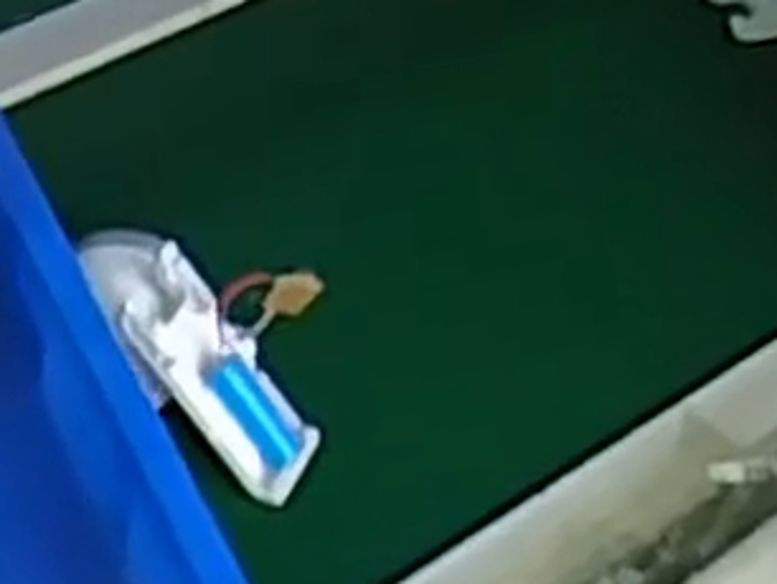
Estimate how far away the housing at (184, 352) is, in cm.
72.2
